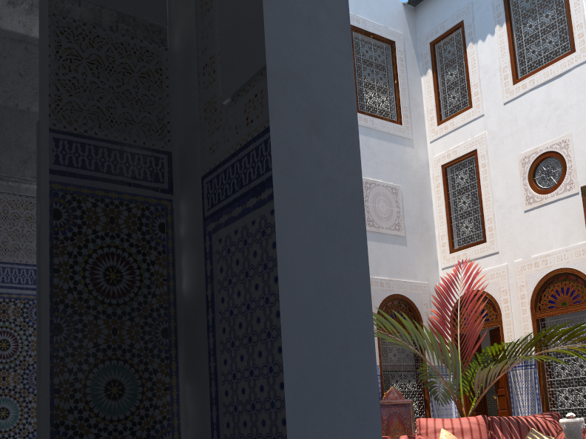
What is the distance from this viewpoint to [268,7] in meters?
0.90

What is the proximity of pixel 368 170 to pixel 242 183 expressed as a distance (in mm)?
5609

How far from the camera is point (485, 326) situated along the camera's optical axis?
20.7 feet

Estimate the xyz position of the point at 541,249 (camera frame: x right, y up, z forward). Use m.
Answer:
(2.25, -0.28, 5.96)

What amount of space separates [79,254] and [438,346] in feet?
14.4

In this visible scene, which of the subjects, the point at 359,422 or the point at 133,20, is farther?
the point at 133,20

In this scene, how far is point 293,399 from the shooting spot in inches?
29.4

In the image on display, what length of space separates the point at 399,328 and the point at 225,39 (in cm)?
437

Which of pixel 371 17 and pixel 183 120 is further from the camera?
pixel 371 17

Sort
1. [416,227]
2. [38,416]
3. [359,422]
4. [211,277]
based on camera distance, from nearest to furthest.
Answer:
[359,422], [38,416], [211,277], [416,227]

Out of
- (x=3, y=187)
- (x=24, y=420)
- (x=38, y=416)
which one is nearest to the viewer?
(x=38, y=416)

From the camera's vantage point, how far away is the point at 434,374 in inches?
232

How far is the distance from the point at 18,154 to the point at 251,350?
5.23 feet

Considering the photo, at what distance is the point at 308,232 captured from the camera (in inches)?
32.7

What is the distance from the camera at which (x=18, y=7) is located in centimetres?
236

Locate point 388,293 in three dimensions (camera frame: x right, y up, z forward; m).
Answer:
(0.95, -0.73, 6.40)

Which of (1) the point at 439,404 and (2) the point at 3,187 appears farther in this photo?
(1) the point at 439,404

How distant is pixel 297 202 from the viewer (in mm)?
834

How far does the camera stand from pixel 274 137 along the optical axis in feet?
2.77

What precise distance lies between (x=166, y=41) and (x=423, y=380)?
17.7 feet

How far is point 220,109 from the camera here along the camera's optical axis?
1294 millimetres

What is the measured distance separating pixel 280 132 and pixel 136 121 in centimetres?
68

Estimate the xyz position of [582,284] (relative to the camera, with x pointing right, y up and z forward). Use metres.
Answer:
(2.48, -0.56, 5.60)
